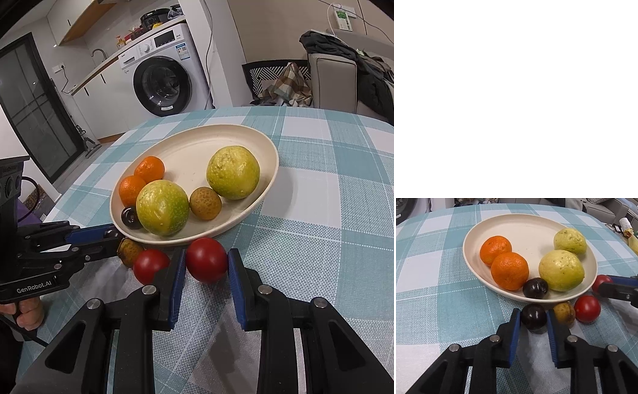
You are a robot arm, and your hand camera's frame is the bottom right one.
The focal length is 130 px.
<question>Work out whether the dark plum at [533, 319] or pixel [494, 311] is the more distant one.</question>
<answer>pixel [494, 311]</answer>
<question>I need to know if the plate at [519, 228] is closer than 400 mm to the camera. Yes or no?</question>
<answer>Yes.</answer>
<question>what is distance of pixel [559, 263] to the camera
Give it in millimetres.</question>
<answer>Approximately 161 mm.</answer>
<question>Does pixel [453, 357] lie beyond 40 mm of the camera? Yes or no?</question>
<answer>Yes.</answer>
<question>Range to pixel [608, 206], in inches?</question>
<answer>About 49.8 in from the camera.</answer>
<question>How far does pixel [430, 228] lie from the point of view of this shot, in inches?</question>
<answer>Pixel [430, 228] sits about 10.8 in away.</answer>
